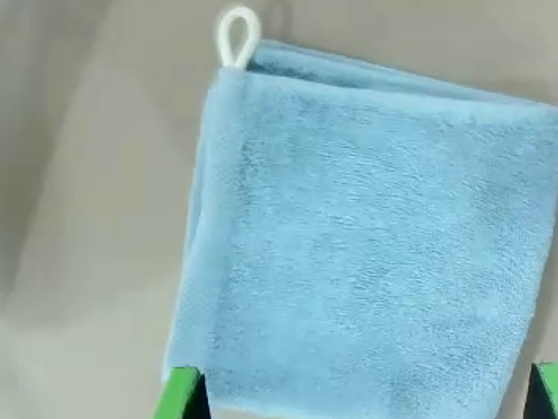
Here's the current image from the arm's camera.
[INFO] the folded blue-grey towel at (372, 255) distance from lens (centimetres): 26.8
[INFO] more distant of the spot at pixel (495, 252) / the spot at pixel (96, 192): spot at pixel (96, 192)
[INFO] the spot at pixel (355, 134)–the folded blue-grey towel at (372, 255) distance (centimetres): 5.8
